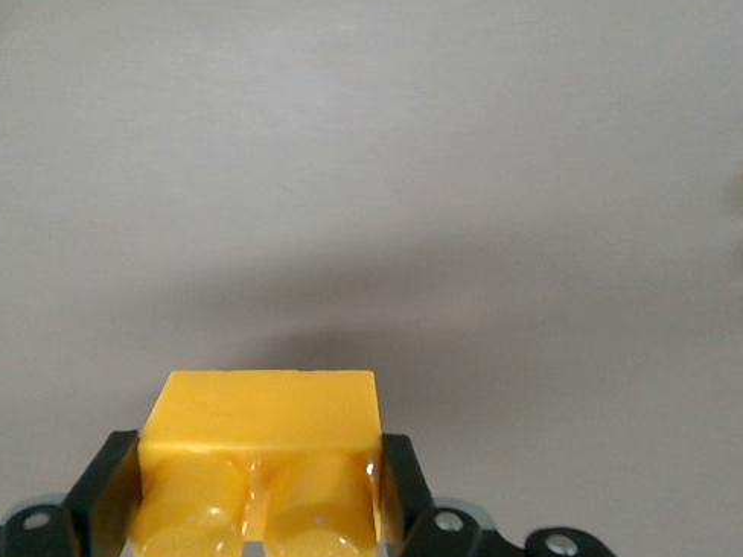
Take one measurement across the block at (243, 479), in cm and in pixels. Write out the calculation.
True size ≈ 5.7 cm
Edge pixels: (142, 477), (378, 482)
Size in pixels = √((378 - 142)² + (482 - 477)²) = 236 px
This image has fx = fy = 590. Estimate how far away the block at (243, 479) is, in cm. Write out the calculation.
Distance = focal length × true size / size in pixels = 590 × 5.7 / 236 = 14.2 cm
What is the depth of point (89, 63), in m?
0.30
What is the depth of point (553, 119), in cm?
30.6
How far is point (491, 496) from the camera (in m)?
0.33
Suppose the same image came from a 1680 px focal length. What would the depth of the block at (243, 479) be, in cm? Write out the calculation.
Distance = focal length × true size / size in pixels = 1680 × 5.7 / 236 = 40.6 cm
